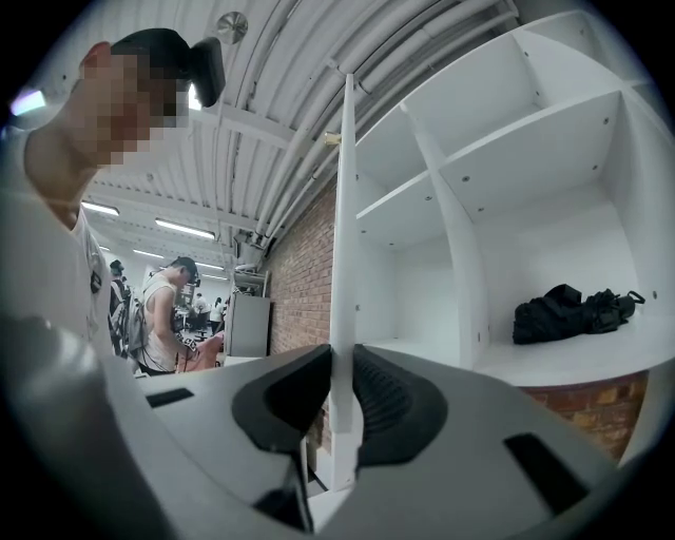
Pixel [454, 158] is how far from pixel [210, 187]? I need it in m. Use a full sentence. The straight-line distance between pixel [210, 187] and pixel [454, 158] is 2.90 meters.
How far is pixel [282, 272] from me, looking through this camera? I need it in m. Use a full sentence. The z-distance from the camera to pixel [282, 272] is 2.15 meters.
Which one is closer to the lens, pixel [454, 158] or pixel [210, 187], in this image? Use a full sentence. In this photo, of pixel [454, 158] and pixel [210, 187], the one closer to the camera is pixel [454, 158].
